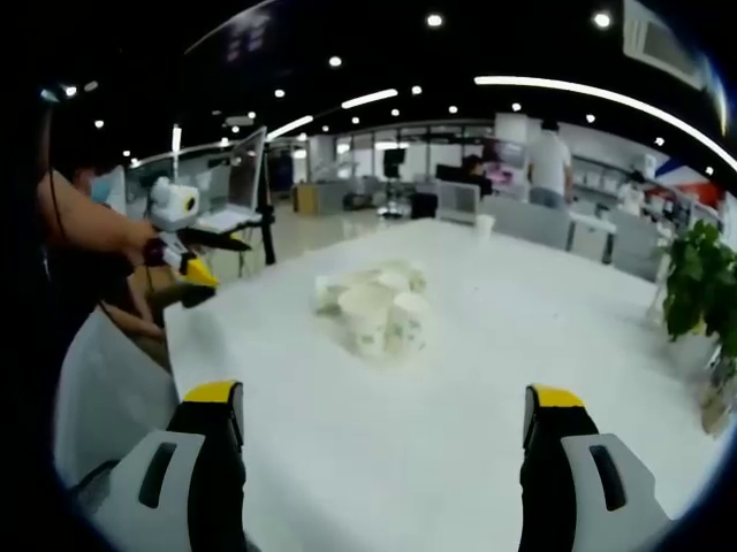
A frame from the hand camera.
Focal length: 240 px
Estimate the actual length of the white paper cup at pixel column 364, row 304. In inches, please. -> About 4.1 in.
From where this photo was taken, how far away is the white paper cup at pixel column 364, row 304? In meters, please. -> That's 0.329 m.
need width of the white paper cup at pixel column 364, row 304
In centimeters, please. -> Maybe 6.0 cm.
